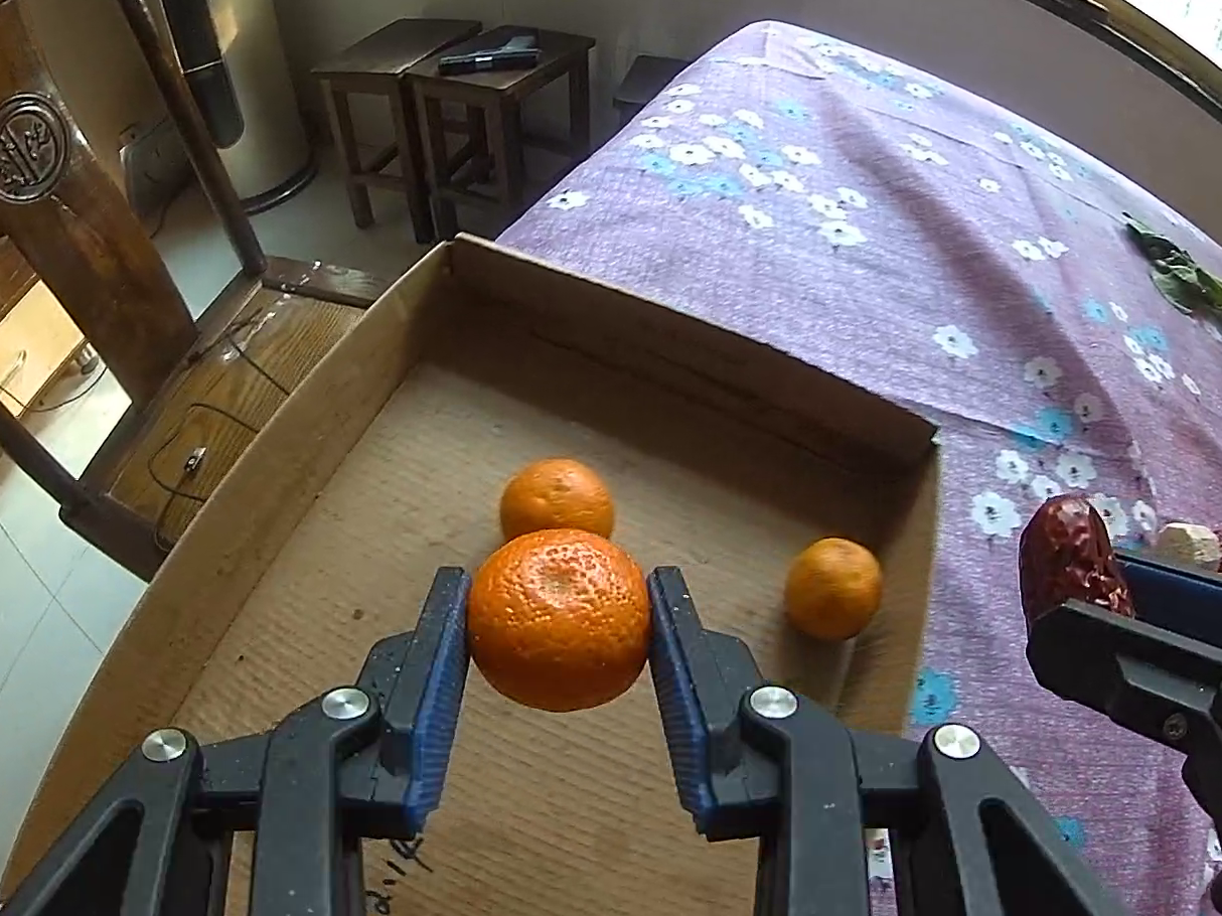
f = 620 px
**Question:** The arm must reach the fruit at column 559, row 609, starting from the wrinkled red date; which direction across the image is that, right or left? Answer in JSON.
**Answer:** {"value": "left"}

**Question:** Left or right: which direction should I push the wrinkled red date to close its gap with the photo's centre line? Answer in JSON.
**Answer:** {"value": "left"}

